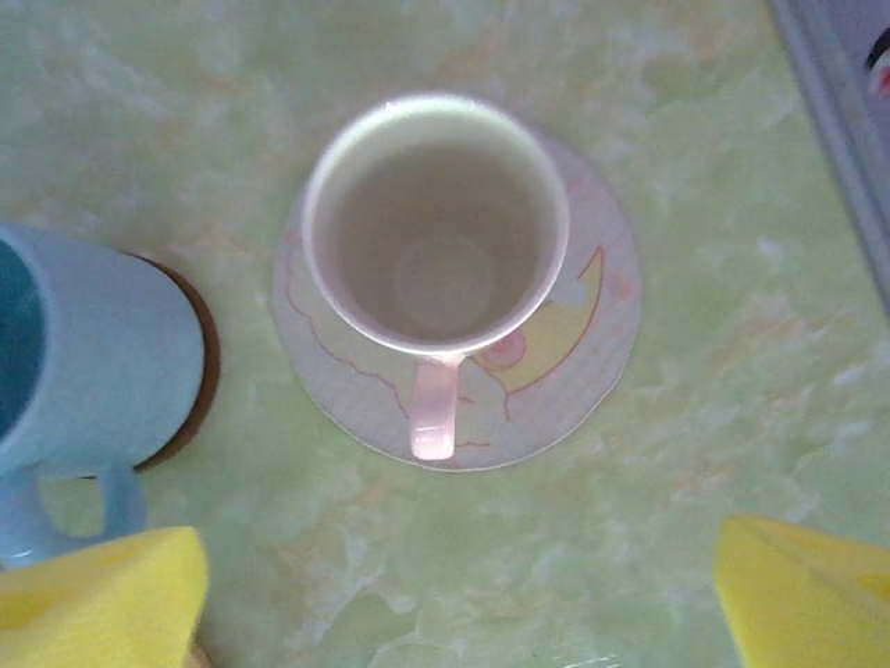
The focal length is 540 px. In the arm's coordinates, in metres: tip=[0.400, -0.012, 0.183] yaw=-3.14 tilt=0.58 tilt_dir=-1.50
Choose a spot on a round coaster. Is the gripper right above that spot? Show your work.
Round coaster: pixel (590, 315)
Where the gripper would land: (472, 463)
Gap right in the image ≈ 0.058 m
Gap up in the image ≈ 0.069 m
Image right, in the arm's axes = (cos(yaw), sin(yaw)) = (cos(-3.14), sin(-3.14)) = (-1.000, -0.002)
Image up, in the arm's axes = (-sin(yaw), cos(yaw)) = (0.002, -1.000)
Move = gap right * image right + gap up * image up = 0.058 * (-1.000, -0.002) + 0.069 * (0.002, -1.000) = (-0.058, -0.069) m
New position = tip + move = (0.400, -0.012) + (-0.058, -0.069) = (0.342, -0.081) m
Distance to move = sqrt((-0.058)^2 + (-0.069)^2) = 0.090 m
Lined up (within 0.02 m)? 0.090 >= 0.02, so no
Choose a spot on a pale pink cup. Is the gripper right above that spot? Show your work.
Pale pink cup: pixel (437, 224)
Where the gripper would land: (472, 463)
Gap right in the image ≈ -0.015 m
Gap up in the image ≈ 0.116 m
Image right, in the arm's axes = (cos(yaw), sin(yaw)) = (cos(-3.14), sin(-3.14)) = (-1.000, -0.002)
Image up, in the arm's axes = (-sin(yaw), cos(yaw)) = (0.002, -1.000)
Move = gap right * image right + gap up * image up = -0.015 * (-1.000, -0.002) + 0.116 * (0.002, -1.000) = (0.015, -0.116) m
New position = tip + move = (0.400, -0.012) + (0.015, -0.116) = (0.415, -0.128) m
Distance to move = sqrt(0.015^2 + (-0.116)^2) = 0.117 m
Lined up (within 0.02 m)? 0.117 >= 0.02, so no
